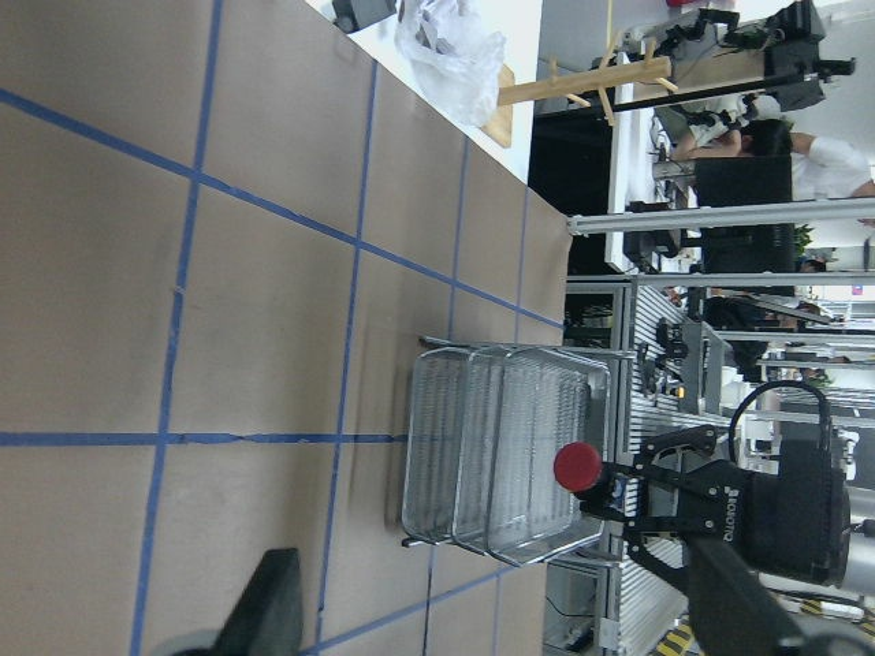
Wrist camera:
Not the length, the width: how wide is the red-headed emergency-stop button? In centimeters, please.
Answer:
4.6
Depth reading at the red-headed emergency-stop button? In centimeters, please.
Answer:
60.5
